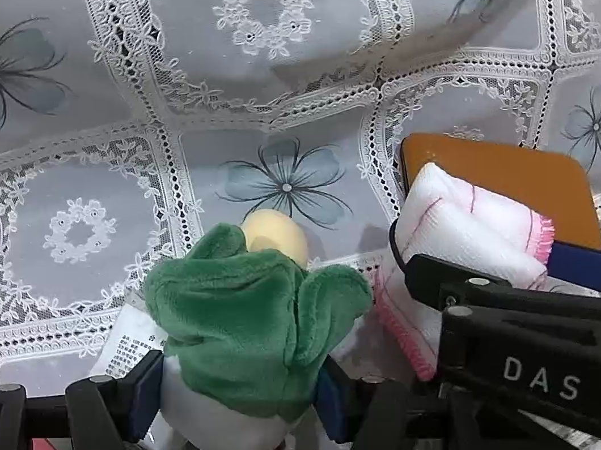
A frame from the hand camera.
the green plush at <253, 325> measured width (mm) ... 55
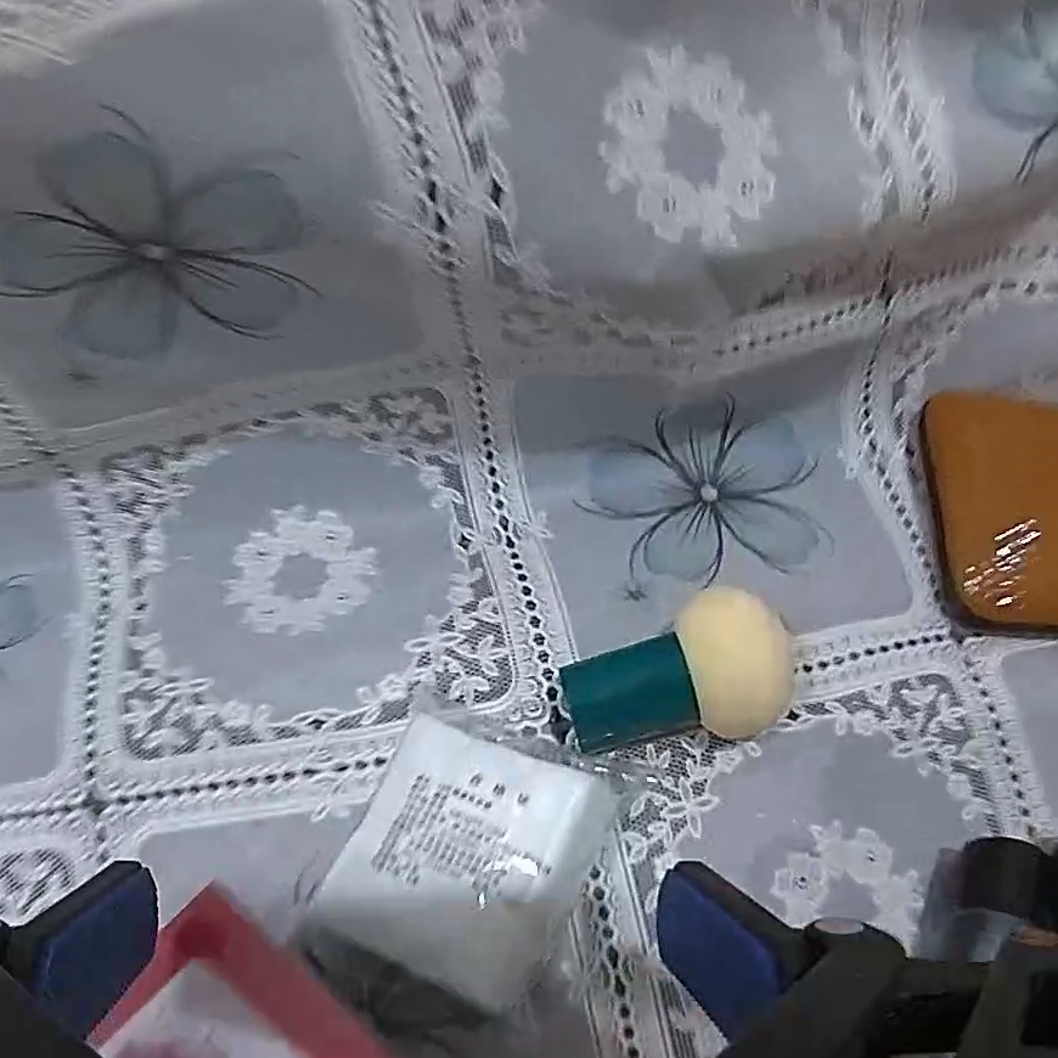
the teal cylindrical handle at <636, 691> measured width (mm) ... 30
